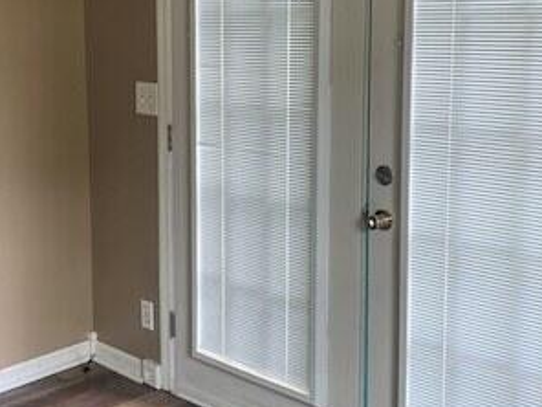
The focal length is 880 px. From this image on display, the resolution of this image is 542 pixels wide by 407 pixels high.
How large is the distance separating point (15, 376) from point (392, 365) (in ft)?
5.44

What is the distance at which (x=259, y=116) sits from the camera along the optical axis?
3.00 meters

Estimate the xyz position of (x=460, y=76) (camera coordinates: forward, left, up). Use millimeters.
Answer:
(2475, -526, 356)

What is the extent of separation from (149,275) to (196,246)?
1.14 ft

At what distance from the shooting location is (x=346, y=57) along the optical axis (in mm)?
2707

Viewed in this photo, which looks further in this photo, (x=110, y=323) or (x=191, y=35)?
(x=110, y=323)

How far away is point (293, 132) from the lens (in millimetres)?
2905

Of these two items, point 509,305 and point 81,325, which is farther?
point 81,325

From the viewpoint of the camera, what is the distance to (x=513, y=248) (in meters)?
2.47

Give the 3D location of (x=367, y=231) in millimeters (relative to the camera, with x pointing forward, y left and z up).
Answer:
(2796, -298, -86)

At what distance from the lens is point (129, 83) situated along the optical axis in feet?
11.4

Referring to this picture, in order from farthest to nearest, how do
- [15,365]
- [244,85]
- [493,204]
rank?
[15,365] → [244,85] → [493,204]

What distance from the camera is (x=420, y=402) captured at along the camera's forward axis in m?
2.77

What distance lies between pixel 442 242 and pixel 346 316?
17.7 inches

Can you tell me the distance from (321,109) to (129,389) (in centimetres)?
153

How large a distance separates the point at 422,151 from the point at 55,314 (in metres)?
1.88

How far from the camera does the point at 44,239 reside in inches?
144

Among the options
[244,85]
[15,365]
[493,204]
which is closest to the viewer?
[493,204]

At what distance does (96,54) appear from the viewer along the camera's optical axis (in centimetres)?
358

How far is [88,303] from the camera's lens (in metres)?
3.86

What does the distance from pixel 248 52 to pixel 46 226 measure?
125 cm

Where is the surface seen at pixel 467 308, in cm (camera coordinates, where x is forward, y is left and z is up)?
(260, -56, -30)

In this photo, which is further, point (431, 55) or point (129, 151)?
point (129, 151)
